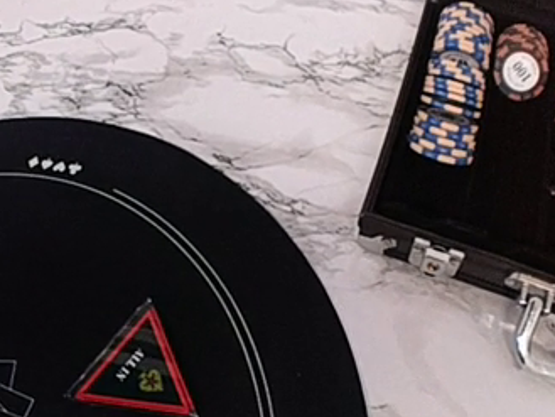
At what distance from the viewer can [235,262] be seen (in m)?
0.319

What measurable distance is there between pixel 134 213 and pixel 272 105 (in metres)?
0.120

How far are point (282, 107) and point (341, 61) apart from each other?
6.3 cm

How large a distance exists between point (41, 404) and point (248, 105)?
0.756ft

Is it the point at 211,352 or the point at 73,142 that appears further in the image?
the point at 73,142

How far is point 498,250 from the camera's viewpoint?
0.934 feet

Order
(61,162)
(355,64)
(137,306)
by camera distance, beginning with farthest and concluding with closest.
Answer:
(355,64), (61,162), (137,306)

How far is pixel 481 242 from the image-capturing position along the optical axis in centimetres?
28.7

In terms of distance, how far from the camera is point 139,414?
0.271m

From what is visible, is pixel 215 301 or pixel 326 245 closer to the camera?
pixel 215 301

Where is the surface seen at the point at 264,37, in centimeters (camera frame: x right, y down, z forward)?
(-0.7, -12.8, 42.8)

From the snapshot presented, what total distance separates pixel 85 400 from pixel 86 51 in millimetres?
280

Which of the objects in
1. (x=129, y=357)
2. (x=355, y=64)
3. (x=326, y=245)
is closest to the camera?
(x=129, y=357)

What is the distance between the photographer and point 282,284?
0.311 meters

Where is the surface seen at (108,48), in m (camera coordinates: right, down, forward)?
(-0.127, -0.128, 0.432)

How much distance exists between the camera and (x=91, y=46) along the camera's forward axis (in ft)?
1.427

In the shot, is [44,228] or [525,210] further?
[44,228]

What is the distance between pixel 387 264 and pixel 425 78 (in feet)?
0.408

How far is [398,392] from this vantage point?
0.279 metres

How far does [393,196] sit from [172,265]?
0.416ft

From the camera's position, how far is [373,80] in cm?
39.9

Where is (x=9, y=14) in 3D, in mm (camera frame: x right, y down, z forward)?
(-236, -184, 474)

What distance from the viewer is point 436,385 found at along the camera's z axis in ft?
0.919
